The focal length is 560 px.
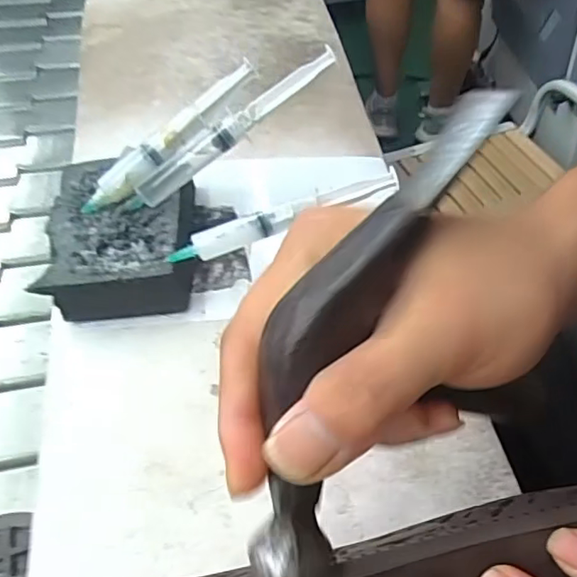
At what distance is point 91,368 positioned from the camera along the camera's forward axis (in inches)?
14.74

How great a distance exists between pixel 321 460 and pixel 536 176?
900mm

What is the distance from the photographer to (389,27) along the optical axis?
1.76 metres

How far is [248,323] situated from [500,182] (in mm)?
822

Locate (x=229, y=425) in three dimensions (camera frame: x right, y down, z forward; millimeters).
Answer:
(-16, 44, 177)

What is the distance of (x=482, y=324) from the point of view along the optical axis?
6.17 inches

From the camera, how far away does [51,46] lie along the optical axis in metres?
0.81

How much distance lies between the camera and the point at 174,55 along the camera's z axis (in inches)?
25.25

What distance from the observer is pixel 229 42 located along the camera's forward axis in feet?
2.15

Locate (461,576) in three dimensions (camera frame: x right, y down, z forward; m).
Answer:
(0.063, 0.106, 0.183)

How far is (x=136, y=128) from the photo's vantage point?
0.57 metres

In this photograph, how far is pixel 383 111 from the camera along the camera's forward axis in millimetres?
1835

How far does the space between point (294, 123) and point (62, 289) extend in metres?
0.26

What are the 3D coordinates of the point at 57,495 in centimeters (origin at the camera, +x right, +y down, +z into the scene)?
(-11.9, 11.5, 32.3)

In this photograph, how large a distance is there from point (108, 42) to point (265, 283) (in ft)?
1.80

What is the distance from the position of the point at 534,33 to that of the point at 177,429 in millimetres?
1509

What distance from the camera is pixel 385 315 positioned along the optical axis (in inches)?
6.57

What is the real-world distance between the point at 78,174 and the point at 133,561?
27.9cm
